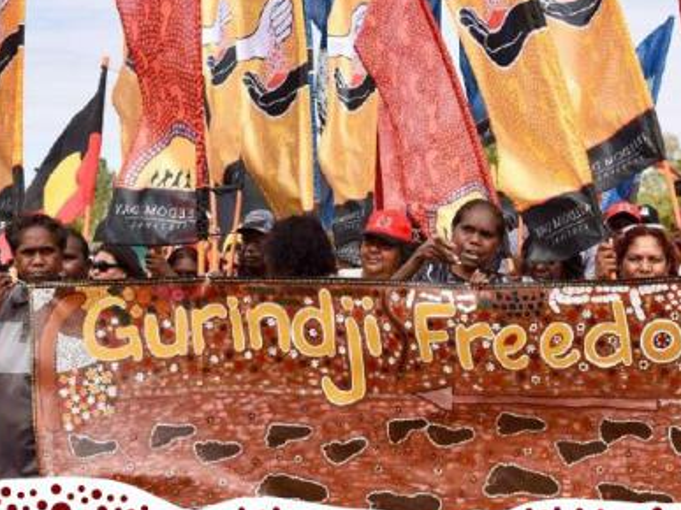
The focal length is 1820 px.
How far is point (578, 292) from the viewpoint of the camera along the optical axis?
5.48 metres

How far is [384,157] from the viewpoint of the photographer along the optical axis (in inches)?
471

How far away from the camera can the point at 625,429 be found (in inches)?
210

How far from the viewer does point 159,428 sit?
211 inches

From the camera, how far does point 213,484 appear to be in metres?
5.27

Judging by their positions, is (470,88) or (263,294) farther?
(470,88)

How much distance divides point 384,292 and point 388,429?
43 centimetres

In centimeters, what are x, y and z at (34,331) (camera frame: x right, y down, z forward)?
(-92, 23, 550)

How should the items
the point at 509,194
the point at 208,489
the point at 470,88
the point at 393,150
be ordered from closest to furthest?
the point at 208,489 < the point at 509,194 < the point at 393,150 < the point at 470,88

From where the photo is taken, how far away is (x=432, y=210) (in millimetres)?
8385

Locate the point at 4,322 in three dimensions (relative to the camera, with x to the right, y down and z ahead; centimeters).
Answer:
(-105, 21, 573)

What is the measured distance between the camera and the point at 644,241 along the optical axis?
7.49 m

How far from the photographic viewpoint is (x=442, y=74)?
28.7ft

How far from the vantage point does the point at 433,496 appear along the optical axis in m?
5.22

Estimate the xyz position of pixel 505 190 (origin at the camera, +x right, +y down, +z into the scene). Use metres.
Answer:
(0.72, -0.28, 7.91)

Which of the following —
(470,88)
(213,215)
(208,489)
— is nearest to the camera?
(208,489)

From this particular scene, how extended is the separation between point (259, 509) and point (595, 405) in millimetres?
1205

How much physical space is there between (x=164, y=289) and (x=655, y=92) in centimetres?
1232

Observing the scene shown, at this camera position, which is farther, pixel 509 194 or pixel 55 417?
pixel 509 194

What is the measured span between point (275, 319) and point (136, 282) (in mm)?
432

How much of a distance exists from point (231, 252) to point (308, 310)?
4.33 m

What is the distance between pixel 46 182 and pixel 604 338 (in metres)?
6.63

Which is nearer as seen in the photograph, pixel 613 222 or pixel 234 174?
pixel 613 222
